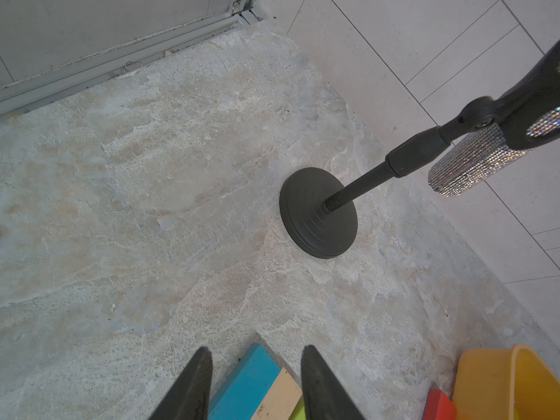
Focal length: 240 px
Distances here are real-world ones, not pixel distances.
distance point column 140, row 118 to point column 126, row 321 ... 18.1 cm.
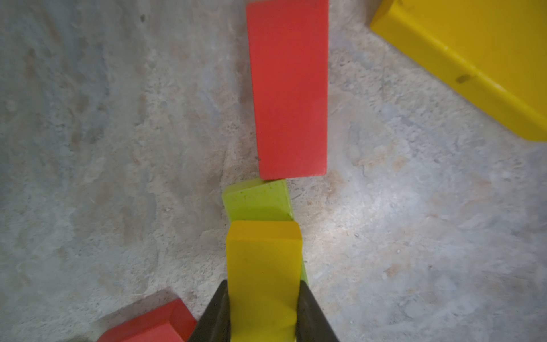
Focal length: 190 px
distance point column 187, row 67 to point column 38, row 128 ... 7.6 cm.
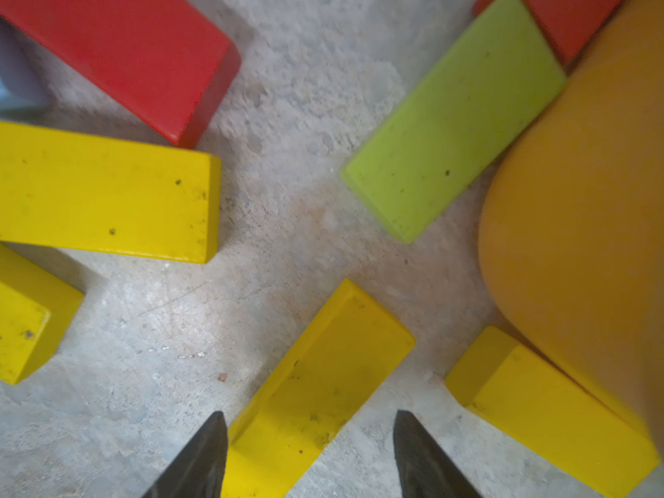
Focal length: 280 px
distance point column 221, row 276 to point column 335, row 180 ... 5.1 cm.
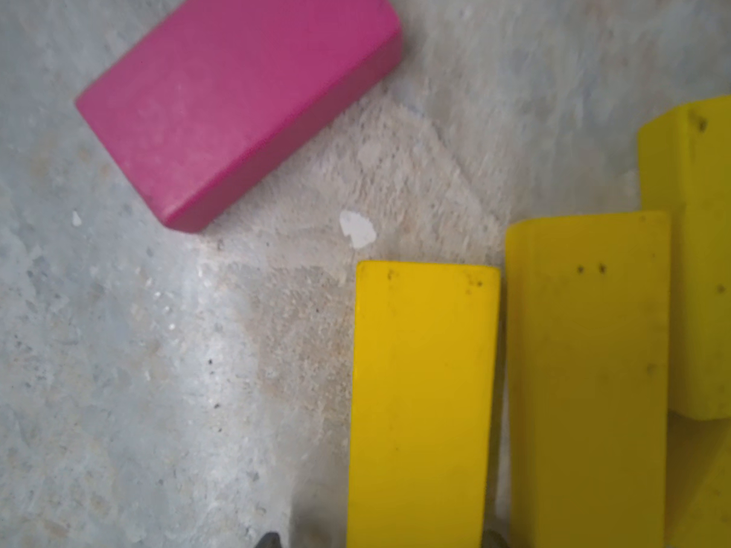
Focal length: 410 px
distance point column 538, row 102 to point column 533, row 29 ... 1.5 cm.
